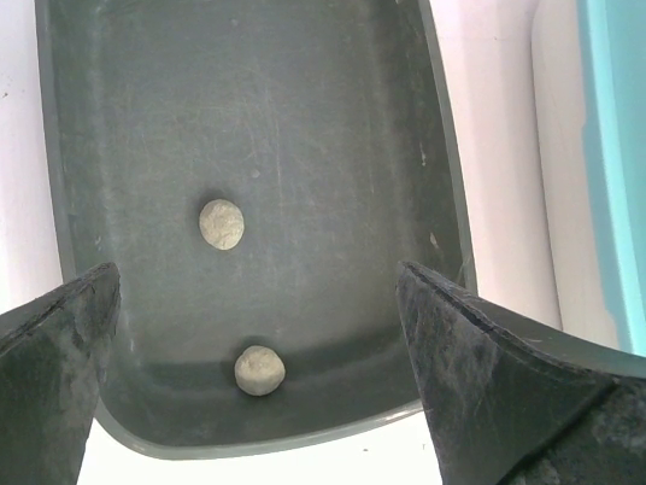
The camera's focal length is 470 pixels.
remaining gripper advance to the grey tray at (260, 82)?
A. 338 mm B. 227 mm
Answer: B
